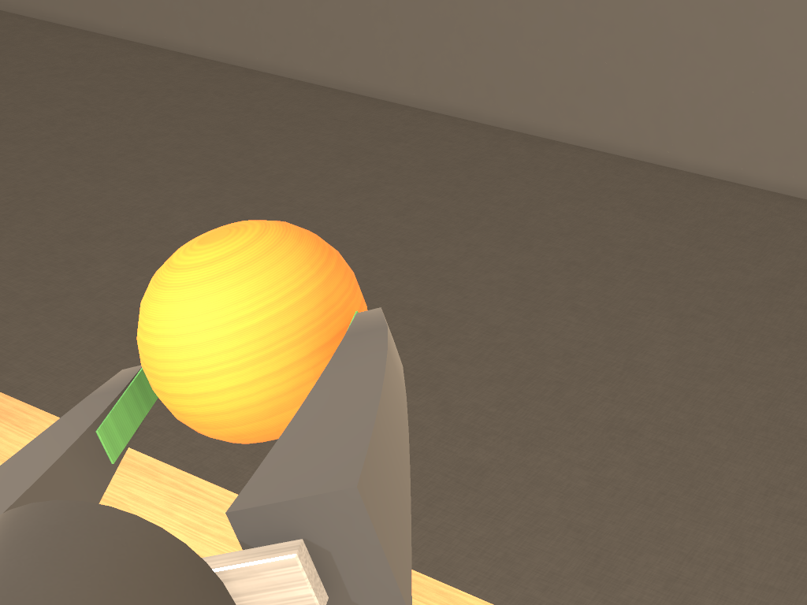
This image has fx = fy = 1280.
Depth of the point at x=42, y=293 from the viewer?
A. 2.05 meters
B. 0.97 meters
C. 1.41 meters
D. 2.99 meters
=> D
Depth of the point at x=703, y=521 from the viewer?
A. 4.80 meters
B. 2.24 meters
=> B
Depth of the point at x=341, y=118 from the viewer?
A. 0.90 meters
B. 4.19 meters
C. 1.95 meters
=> B
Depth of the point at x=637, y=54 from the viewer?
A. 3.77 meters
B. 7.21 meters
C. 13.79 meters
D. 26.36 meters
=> A
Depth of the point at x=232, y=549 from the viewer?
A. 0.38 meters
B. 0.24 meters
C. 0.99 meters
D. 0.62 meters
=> D
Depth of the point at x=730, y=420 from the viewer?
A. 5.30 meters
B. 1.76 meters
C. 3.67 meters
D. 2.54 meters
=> D
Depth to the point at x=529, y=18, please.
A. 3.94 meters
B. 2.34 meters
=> A
